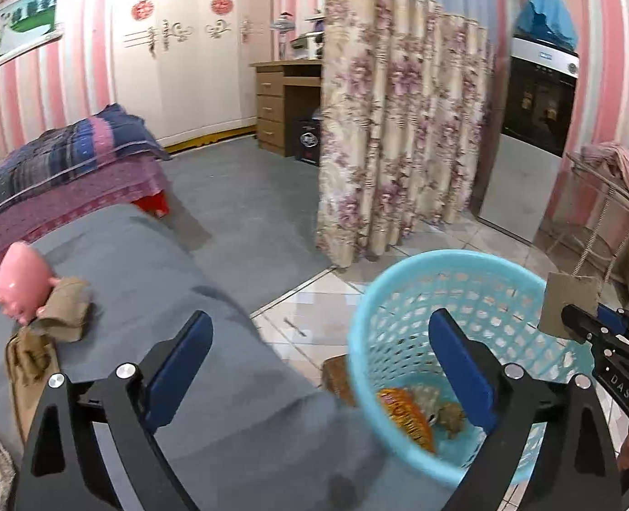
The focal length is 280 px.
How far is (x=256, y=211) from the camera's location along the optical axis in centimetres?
139.4

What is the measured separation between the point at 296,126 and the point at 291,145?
158mm

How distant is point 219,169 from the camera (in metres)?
1.884

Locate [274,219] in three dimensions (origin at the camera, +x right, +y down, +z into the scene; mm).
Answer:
(-192, -175, 1342)

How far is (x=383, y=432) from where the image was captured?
0.147 m

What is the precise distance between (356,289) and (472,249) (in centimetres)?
62.3

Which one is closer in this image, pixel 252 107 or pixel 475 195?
pixel 475 195

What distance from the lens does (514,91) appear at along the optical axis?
0.901 meters

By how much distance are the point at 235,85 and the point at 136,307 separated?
2716 millimetres

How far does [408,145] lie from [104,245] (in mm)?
856

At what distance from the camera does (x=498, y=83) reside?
1117 millimetres

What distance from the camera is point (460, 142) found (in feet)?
3.190

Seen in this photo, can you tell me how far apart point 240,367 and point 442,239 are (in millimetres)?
1209

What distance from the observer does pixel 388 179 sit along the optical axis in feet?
2.792

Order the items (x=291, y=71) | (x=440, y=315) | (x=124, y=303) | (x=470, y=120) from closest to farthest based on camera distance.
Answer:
(x=440, y=315) → (x=124, y=303) → (x=470, y=120) → (x=291, y=71)

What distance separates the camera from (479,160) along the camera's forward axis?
1.403 meters

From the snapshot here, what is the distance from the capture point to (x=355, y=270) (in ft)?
3.429

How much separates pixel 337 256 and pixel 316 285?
12.3 cm

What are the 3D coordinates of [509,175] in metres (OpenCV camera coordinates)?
(0.963, -0.376, 1.102)

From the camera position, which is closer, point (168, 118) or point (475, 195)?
point (475, 195)

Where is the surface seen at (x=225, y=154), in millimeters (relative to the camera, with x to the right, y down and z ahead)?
(-743, -837, 2159)

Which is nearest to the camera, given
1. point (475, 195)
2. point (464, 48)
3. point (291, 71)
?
point (464, 48)

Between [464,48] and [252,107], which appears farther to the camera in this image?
[252,107]
